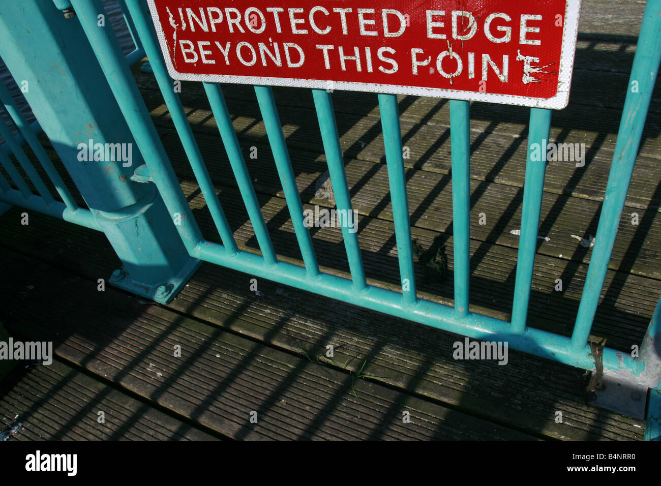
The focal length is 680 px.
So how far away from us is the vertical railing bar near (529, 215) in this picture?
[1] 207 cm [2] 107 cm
2

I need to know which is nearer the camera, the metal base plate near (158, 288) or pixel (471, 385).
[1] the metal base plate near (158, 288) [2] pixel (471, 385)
2

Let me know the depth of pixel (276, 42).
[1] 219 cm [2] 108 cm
2

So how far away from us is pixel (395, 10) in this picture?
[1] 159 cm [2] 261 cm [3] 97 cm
3

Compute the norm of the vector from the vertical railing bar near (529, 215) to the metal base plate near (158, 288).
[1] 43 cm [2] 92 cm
2

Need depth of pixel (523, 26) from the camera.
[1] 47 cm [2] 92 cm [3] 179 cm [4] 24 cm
2

